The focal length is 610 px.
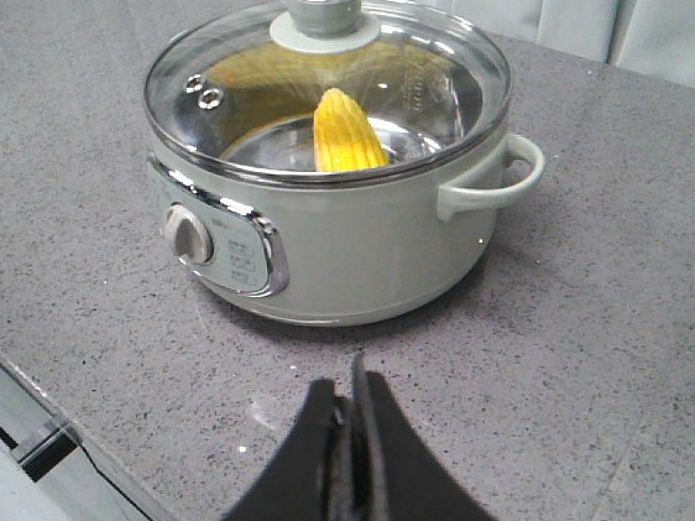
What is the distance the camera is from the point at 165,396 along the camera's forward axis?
1.270 ft

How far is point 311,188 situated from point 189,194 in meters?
0.078

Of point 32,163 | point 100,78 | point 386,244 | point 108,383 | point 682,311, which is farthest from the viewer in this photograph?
point 100,78

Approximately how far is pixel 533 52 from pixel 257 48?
0.385 m

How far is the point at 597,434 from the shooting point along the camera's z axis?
0.363 m

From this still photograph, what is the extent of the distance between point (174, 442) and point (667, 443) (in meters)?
0.288

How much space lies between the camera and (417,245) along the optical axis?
14.21 inches

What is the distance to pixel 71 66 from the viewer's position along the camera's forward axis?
0.713 metres

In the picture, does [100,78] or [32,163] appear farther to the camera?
[100,78]

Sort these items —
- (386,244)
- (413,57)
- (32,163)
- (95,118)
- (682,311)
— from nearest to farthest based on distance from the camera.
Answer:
1. (386,244)
2. (682,311)
3. (413,57)
4. (32,163)
5. (95,118)

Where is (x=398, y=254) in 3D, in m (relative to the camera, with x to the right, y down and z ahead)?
(0.030, -0.004, 0.359)

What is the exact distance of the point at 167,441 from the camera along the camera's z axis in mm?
365

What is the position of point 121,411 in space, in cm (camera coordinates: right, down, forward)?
(-14.1, 9.4, 38.0)

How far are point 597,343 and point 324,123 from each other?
0.244 meters

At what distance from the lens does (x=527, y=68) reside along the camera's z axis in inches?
26.99

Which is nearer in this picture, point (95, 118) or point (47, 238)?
point (47, 238)

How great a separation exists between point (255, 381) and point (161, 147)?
0.158 meters

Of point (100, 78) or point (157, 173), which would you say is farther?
point (100, 78)

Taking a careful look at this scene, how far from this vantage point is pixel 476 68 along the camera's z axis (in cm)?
41.4

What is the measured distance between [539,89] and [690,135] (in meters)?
0.151

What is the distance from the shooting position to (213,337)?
42.1 centimetres

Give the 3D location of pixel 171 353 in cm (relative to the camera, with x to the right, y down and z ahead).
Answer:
(-11.9, 6.3, 41.1)

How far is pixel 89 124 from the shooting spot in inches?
24.42
